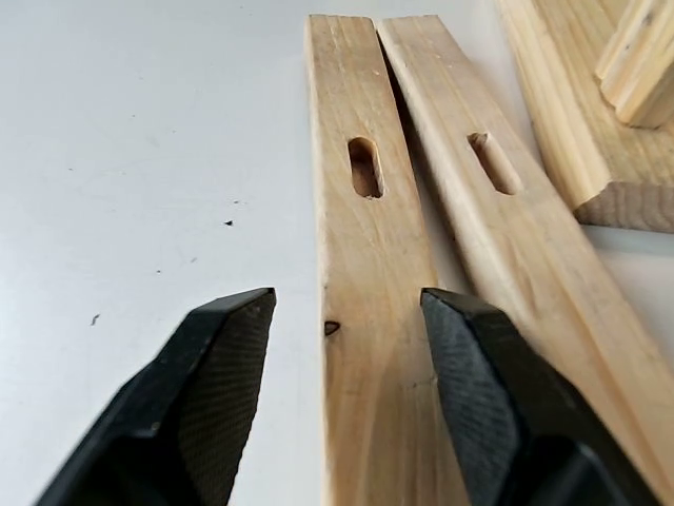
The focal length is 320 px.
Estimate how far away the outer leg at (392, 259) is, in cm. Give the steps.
Physical size: about 3.8 cm
Edges: (319, 263), (434, 258)
Size in the image = sqrt((434 - 319)^2 + (263 - 258)^2) = 115 px
Depth = focal length * physical size / size in the image = 320 * 3.8 / 115 = 10.6 cm
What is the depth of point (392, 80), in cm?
15.9
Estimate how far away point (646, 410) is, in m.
0.079
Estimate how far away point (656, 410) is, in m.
0.080
